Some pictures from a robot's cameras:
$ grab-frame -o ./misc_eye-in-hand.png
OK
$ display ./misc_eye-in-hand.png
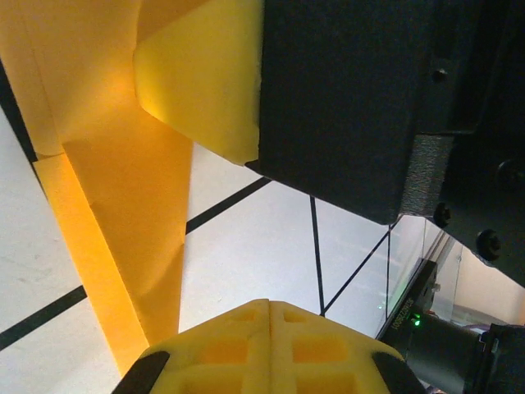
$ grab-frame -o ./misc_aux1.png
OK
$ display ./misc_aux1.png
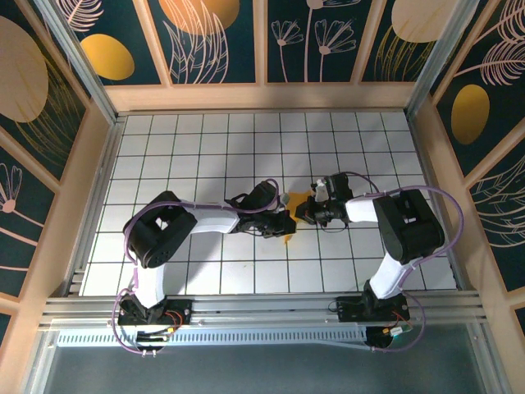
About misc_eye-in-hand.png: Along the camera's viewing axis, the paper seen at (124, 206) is 9 centimetres out.
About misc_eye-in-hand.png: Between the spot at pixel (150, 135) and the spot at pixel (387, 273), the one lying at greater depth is the spot at pixel (387, 273).
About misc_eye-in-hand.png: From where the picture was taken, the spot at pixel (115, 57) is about 8 centimetres away.
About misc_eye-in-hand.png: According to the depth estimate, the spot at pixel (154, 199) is 9 centimetres from the camera.
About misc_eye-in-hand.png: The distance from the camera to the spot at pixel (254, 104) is 6 centimetres.
